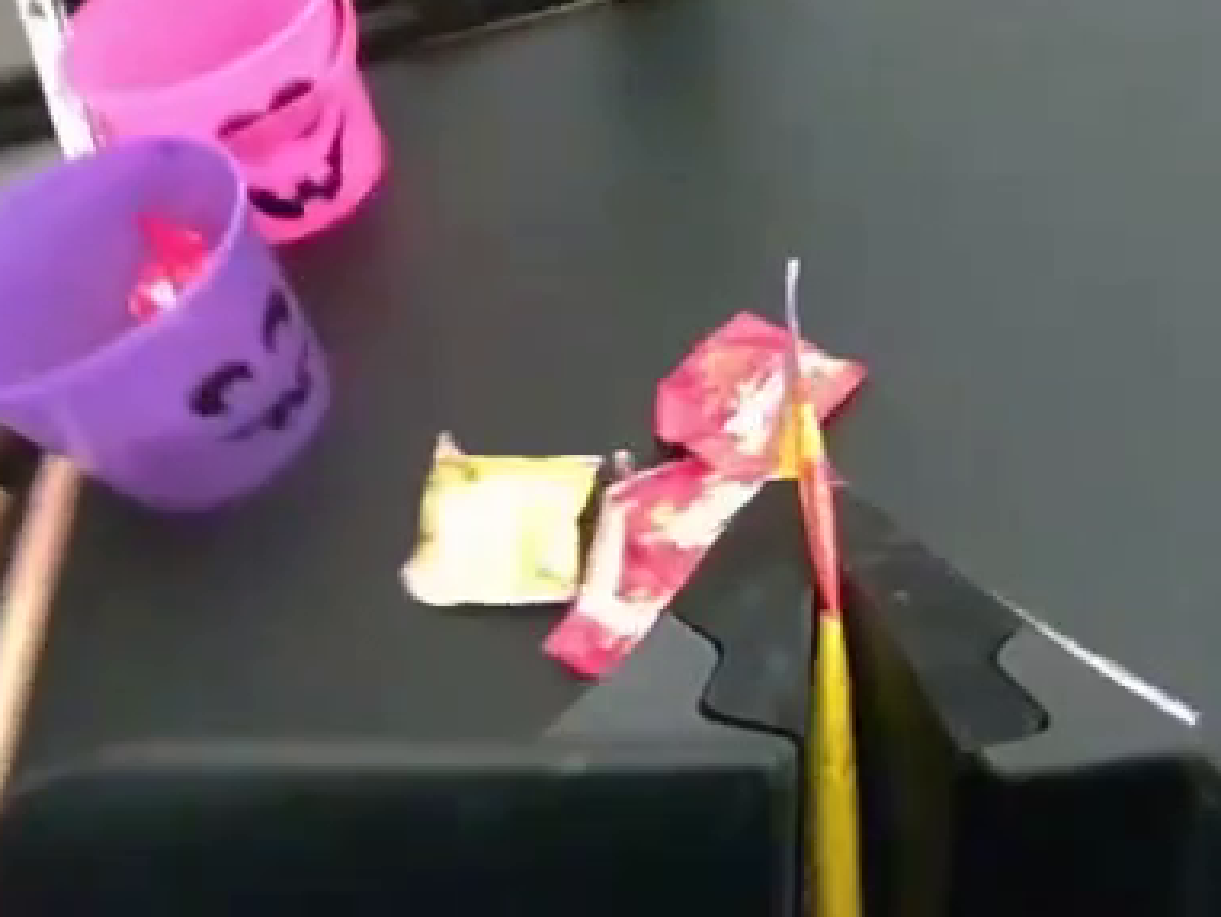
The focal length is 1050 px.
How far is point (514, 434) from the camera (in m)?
0.465
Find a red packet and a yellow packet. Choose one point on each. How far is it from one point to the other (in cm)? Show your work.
Red packet: pixel (668, 511), depth ≈ 41.6 cm
Yellow packet: pixel (504, 501), depth ≈ 42.6 cm
Gap across the image ≈ 6.7 cm
Depth gap = 42.6 − 41.6 = 1.0 cm
Total distance = √(gap across the image² + depth gap²) = √(6.7² + 1.0²) = 6.8 cm
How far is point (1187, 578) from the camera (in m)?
0.372
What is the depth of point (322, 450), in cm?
47.9
